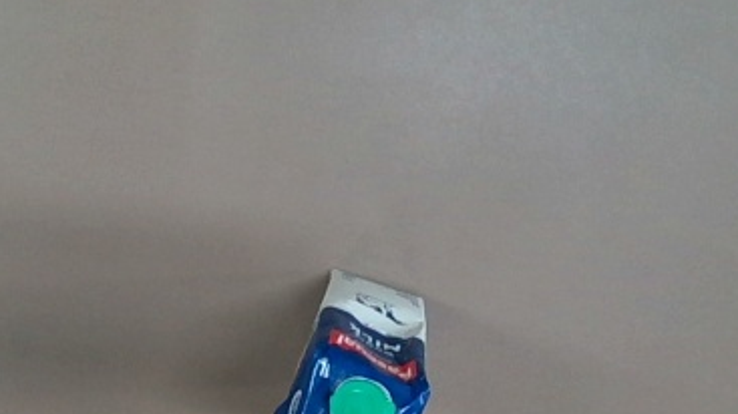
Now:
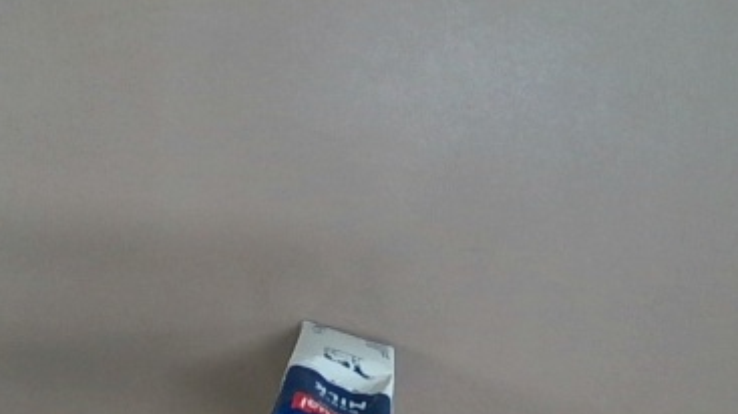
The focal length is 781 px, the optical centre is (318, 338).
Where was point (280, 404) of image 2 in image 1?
[316, 341]
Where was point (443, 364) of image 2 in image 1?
[471, 317]
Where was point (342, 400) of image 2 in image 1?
[377, 342]
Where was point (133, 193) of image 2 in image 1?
[164, 134]
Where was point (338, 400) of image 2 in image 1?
[373, 342]
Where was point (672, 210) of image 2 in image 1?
[710, 165]
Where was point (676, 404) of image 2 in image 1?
[705, 365]
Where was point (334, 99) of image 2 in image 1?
[372, 42]
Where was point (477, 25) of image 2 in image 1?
out of view
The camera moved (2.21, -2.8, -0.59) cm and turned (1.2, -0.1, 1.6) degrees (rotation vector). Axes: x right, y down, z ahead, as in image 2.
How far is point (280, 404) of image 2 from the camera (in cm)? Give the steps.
Same point in image 1: (316, 341)
Lens distortion: small
Corrected for the turn = (316, 341) rotated by (-1.2, 0.1, -1.6) degrees = (318, 357)
Parallax in y = 357 - 404 = -47 px
Pixels from centre = 357 - 338 = 19 px
Depth = (focal length * move down - pixels from centre * move ahead) / parallax = (781 * (-2.8) - 19 * (-0.59)) / (-47) = (-2186.8 - (-11.21)) / (-47) = -2175.59 / (-47) = 46.3 cm
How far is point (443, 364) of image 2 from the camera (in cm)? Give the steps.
Same point in image 1: (471, 317)
Lens distortion: small
Corrected for the turn = (471, 317) rotated by (-1.2, 0.1, -1.6) degrees = (472, 329)
Parallax in y = 329 - 364 = -35 px
Pixels from centre = 329 - 338 = -9 px
Depth = (focal length * move down - pixels from centre * move ahead) / parallax = (781 * (-2.8) - (-9) * (-0.59)) / (-35) = (-2186.8 - 5.31) / (-35) = -2192.11 / (-35) = 62.6 cm
